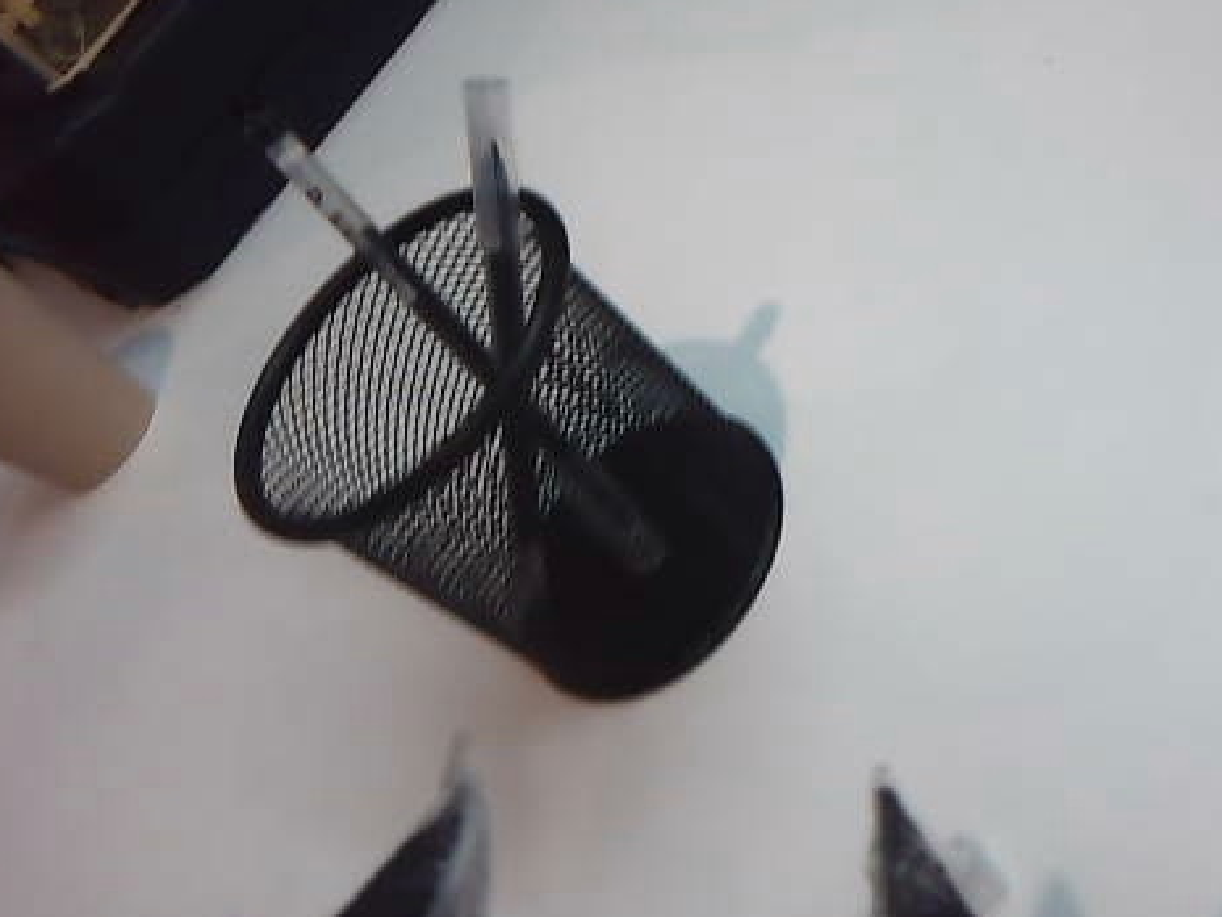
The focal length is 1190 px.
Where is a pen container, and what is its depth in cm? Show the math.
Position in the image: (377, 445)
Edge pixels: (304, 310), (771, 561)
Size in pixels = √((771 − 304)² + (561 − 310)²) = 530 px
Real size ≈ 12.9 cm
Depth = focal length × real size / size in pixels = 1190 × 12.9 / 530 = 29.0 cm
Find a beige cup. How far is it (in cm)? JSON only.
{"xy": [24, 392], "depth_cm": 47.6}
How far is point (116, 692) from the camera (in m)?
0.414
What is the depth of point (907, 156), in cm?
36.4
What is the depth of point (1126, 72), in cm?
33.7
